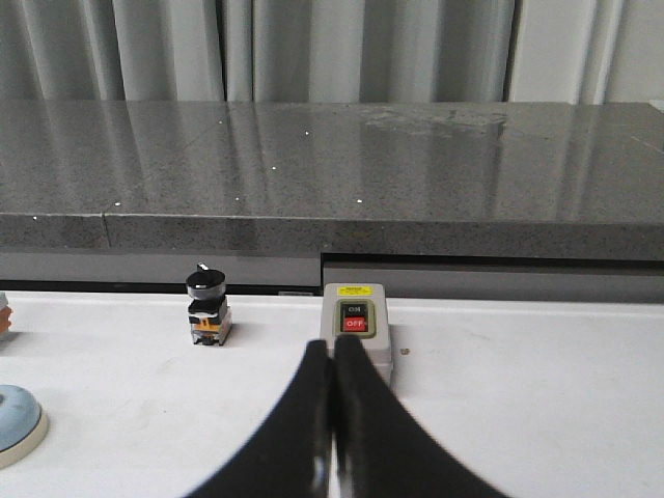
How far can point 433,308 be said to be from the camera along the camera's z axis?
0.53 metres

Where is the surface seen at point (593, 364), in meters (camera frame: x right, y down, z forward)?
(0.223, 0.109, 0.443)

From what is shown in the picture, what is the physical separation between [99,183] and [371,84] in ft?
2.19

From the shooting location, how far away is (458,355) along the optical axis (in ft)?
1.50

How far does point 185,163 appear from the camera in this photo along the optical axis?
2.238 feet

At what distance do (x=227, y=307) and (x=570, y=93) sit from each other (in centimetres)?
84.8

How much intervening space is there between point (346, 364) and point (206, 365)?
386 mm

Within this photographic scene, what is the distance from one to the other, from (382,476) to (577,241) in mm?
487

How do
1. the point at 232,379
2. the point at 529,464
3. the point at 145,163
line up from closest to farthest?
the point at 529,464, the point at 232,379, the point at 145,163

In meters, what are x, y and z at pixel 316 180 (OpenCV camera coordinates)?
(-0.023, -0.071, 0.618)

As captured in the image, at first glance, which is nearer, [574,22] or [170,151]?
[170,151]

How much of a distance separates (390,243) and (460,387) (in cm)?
15.6

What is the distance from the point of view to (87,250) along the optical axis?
555 millimetres

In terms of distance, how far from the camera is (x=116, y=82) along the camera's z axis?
1.10 metres

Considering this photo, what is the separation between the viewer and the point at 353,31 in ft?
3.44

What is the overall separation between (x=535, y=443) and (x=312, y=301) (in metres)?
0.26

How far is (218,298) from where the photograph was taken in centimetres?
46.8

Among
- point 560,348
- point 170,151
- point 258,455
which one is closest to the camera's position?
point 258,455

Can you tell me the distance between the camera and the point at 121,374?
1.464ft

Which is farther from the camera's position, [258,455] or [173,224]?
[173,224]

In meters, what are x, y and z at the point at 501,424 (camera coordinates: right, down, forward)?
(0.124, 0.140, 0.384)

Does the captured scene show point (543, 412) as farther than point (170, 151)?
No

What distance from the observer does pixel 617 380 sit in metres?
0.42
